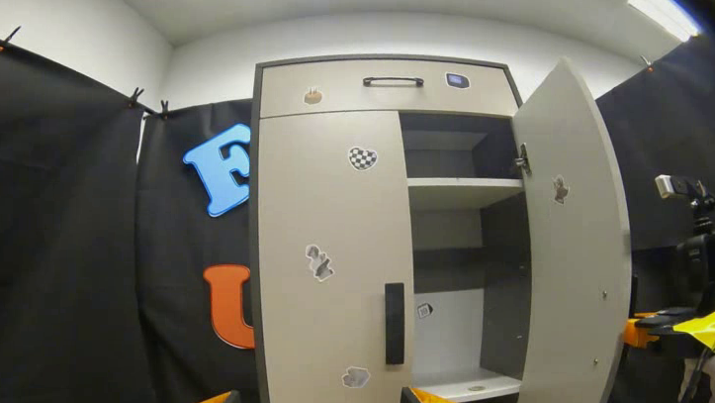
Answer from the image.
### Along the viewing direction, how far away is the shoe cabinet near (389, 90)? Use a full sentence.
The estimated depth of the shoe cabinet near (389, 90) from the camera is 55.7 cm.

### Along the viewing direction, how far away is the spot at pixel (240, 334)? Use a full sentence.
The estimated depth of the spot at pixel (240, 334) from the camera is 82.3 cm.

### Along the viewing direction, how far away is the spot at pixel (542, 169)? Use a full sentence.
The estimated depth of the spot at pixel (542, 169) from the camera is 46.9 cm.

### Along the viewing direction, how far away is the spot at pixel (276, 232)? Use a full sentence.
The estimated depth of the spot at pixel (276, 232) from the camera is 47.4 cm.

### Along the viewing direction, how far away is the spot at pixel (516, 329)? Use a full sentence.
The estimated depth of the spot at pixel (516, 329) from the camera is 53.9 cm.

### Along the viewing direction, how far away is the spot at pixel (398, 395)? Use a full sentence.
The estimated depth of the spot at pixel (398, 395) from the camera is 41.2 cm.

